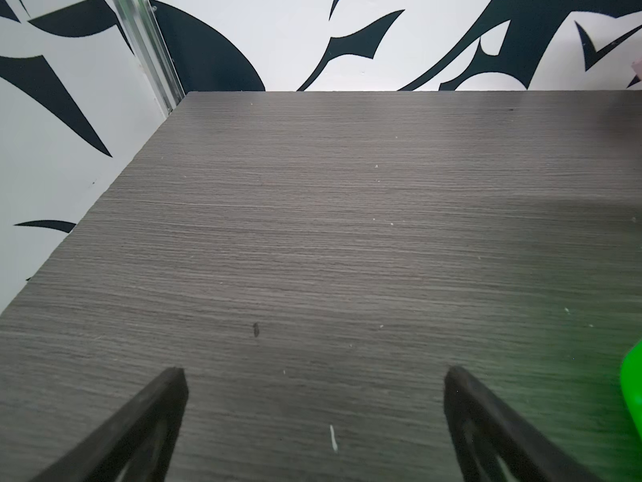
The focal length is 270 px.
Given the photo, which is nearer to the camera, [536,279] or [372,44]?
[536,279]

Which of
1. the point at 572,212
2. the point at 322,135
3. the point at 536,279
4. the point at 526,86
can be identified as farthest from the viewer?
the point at 526,86

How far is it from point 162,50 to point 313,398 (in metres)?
0.477

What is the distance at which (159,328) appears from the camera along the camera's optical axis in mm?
181

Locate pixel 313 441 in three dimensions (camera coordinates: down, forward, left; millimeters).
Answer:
(96, 141, 4)

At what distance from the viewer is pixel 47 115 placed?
267 mm

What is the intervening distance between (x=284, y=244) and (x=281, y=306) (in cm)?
5.1

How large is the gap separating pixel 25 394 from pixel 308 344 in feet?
0.567

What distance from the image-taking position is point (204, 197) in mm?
259

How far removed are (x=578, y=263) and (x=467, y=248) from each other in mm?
73

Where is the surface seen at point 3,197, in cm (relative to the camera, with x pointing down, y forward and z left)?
(-3.8, 23.9, 29.6)

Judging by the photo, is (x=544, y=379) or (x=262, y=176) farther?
(x=262, y=176)

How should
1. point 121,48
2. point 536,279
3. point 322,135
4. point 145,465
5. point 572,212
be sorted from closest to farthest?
point 145,465 < point 536,279 < point 572,212 < point 322,135 < point 121,48

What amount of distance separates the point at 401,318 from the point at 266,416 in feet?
0.318

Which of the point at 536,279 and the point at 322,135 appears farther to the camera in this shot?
the point at 322,135

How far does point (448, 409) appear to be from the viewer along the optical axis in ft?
0.311

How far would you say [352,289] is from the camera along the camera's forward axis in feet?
0.632

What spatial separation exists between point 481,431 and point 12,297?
0.385 meters

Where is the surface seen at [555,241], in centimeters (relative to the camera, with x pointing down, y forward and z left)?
(0.0, 21.1, -17.7)

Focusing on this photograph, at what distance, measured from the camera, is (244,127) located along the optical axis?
1.094 feet

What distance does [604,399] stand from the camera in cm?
14.9

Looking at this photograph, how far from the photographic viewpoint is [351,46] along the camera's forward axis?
36.9cm

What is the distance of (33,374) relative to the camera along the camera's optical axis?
16.6cm
